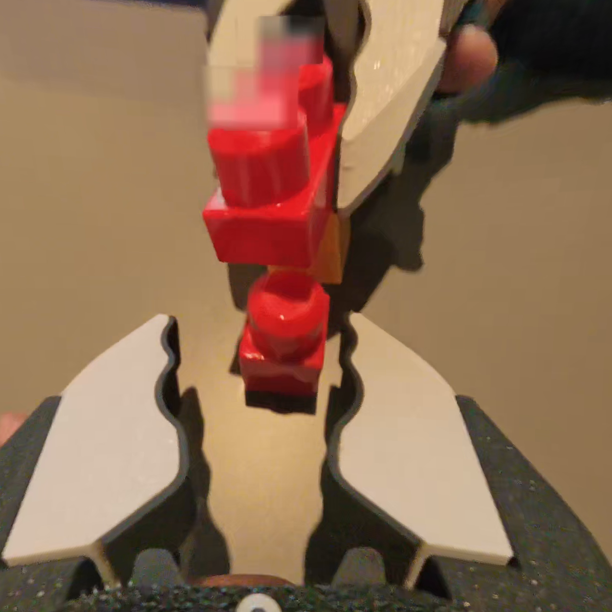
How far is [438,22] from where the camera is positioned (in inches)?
5.37

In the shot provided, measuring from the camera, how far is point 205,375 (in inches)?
6.91

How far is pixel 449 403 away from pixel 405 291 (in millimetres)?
123

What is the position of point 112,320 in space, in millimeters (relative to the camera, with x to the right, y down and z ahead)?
(-96, 9, 185)

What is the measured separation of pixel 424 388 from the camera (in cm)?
9.4

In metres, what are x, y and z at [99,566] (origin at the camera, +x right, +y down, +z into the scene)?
(-0.032, 0.041, 0.054)

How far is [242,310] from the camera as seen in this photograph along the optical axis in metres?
0.195

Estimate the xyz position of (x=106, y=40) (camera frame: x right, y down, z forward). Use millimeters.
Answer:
(-146, -187, 296)

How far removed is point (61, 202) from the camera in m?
0.219

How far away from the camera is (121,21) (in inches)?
12.14

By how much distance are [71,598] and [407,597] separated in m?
0.046

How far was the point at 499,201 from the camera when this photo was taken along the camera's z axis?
24.4cm

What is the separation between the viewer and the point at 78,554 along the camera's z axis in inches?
2.05

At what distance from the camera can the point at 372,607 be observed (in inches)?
1.84

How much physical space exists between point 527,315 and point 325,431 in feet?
0.383

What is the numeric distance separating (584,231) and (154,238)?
0.758 ft
